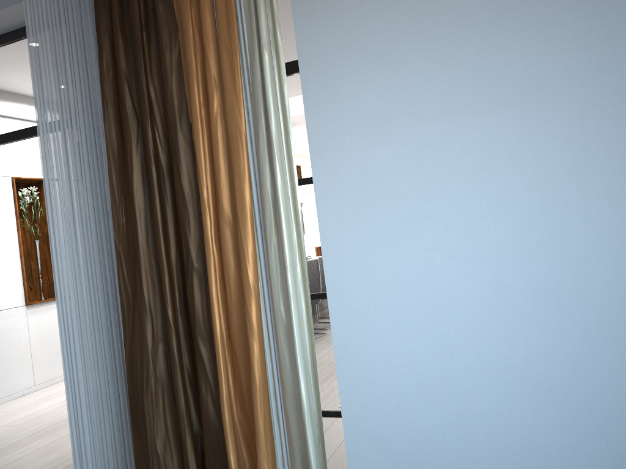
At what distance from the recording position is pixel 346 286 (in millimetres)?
2121

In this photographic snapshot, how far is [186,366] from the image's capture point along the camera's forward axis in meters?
2.29

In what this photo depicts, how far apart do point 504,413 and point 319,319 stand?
2.78 feet

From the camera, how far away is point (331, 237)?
2.14m

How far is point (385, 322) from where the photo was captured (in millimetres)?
2066

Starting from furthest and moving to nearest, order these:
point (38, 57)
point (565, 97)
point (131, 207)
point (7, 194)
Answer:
point (7, 194)
point (38, 57)
point (131, 207)
point (565, 97)

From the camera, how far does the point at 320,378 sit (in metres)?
2.41

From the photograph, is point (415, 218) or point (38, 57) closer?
point (415, 218)

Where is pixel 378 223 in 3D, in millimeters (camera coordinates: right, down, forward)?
(250, 13, 2065)

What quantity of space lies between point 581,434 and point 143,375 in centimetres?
166

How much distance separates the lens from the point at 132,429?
2.23 m

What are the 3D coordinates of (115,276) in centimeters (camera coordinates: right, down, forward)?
(-91, 26, 249)

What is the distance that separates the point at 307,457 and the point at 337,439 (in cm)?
38

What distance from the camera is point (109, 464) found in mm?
2525

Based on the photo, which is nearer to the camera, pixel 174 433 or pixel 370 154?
pixel 370 154

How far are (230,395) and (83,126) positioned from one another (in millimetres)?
1404

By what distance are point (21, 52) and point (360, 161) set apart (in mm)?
2156

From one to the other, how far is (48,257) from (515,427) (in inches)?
237

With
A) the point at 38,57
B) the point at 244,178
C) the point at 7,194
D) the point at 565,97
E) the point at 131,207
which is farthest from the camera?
the point at 7,194

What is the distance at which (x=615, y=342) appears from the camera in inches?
70.1

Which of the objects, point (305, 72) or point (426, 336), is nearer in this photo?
point (426, 336)

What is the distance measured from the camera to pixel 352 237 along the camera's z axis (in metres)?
2.10

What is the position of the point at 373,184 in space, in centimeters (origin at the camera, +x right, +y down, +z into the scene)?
(23, -14, 207)
